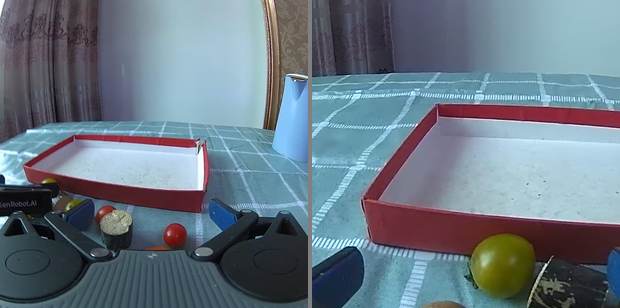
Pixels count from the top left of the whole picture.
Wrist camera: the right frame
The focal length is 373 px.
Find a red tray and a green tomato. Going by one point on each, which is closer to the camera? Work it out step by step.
Red tray: at (596, 241), depth ≈ 20.3 cm
Green tomato: at (503, 265), depth ≈ 18.3 cm
Compare the depths: 18.3 < 20.3
Closer to the camera: green tomato
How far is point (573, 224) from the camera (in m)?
0.199
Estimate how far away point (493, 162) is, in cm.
33.3
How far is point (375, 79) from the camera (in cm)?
63.4
